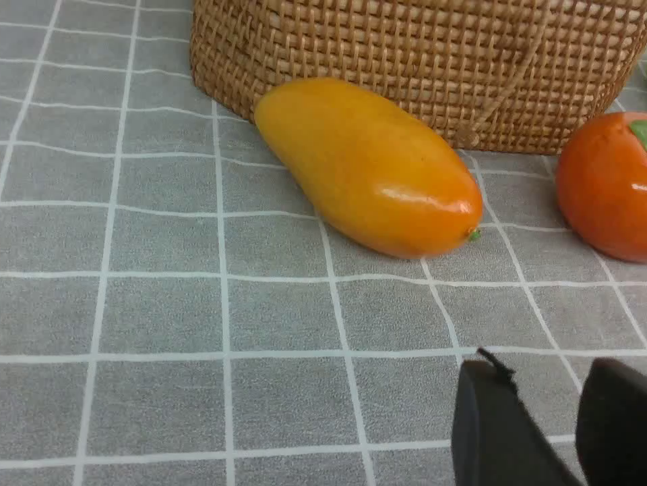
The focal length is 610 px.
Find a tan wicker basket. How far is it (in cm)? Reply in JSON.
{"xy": [410, 61], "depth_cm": 31.1}
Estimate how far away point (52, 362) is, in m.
0.23
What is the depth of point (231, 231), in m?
0.30
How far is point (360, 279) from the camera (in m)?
0.29
